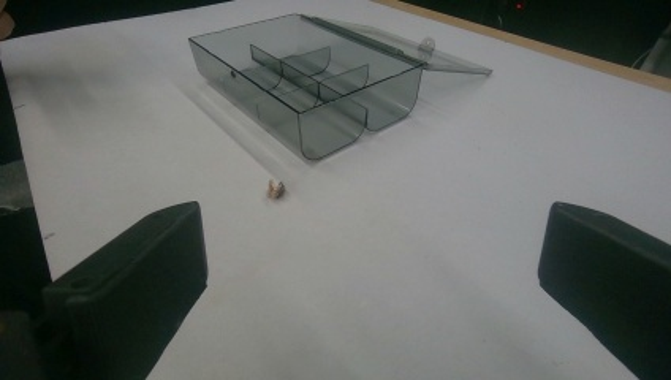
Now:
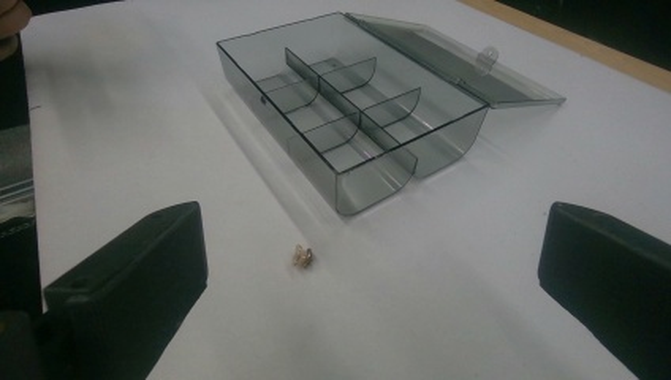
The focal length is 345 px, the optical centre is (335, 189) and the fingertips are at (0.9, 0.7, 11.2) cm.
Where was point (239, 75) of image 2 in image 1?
[212, 60]
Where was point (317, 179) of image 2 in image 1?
[284, 136]
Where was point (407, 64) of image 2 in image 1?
[355, 48]
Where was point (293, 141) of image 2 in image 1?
[261, 104]
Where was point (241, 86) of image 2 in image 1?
[213, 73]
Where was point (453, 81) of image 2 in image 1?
[392, 52]
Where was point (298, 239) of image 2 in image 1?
[270, 178]
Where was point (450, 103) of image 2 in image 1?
[392, 72]
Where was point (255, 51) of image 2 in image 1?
[224, 47]
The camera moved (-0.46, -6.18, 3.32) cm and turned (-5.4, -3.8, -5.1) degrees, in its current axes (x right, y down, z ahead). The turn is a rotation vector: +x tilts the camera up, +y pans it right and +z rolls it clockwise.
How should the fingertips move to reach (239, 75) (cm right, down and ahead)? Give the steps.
In image 1: (212, 60)
Lens distortion: small
Corrected for the turn = (212, 60) rotated by (5.4, 3.8, 5.1) degrees = (246, 15)
Disparity in y = 15 − 75 = -60 px
Pixels from centre = 15 − 189 = -174 px
Depth = (focal length × move down − pixels from centre × move ahead) ÷ disparity = (345 × (-6.18) − (-174) × 3.32) ÷ (-60) = (-2132.1 − (-577.68)) ÷ (-60) = -1554.42 ÷ (-60) = 25.9 cm
Right of the camera = (x − centre x) × depth ÷ focal length = (239 − 335) × 25.9 ÷ 345 = -7.2 cm
Down from the camera = (y − centre y) × depth ÷ focal length = (75 − 189) × 25.9 ÷ 345 = -8.6 cm
From the fingertips = (right, down, depth) − fingertips = (-7.2, -8.6, 25.9) − (0.9, 0.7, 11.2) = (-8.1, -9.3, 14.7) cm
Would the fingertips close on that exact spot? no
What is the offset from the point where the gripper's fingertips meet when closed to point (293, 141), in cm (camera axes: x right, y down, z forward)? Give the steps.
In image 1: (261, 104)
Lens distortion: small
Corrected for the turn = (261, 104) rotated by (5.4, 3.8, 5.1) degrees = (292, 64)
Disparity in y = 64 − 141 = -77 px
Pixels from centre = 64 − 189 = -125 px
Depth = (focal length × move down − pixels from centre × move ahead) ÷ disparity = (345 × (-6.18) − (-125) × 3.32) ÷ (-77) = (-2132.1 − (-415)) ÷ (-77) = -1717.1 ÷ (-77) = 22.3 cm
Right of the camera = (x − centre x) × depth ÷ focal length = (293 − 335) × 22.3 ÷ 345 = -2.7 cm
Down from the camera = (y − centre y) × depth ÷ focal length = (141 − 189) × 22.3 ÷ 345 = -3.1 cm
From the fingertips = (right, down, depth) − fingertips = (-2.7, -3.1, 22.3) − (0.9, 0.7, 11.2) = (-3.6, -3.8, 11.1) cm
Would the fingertips close on that exact spot? no
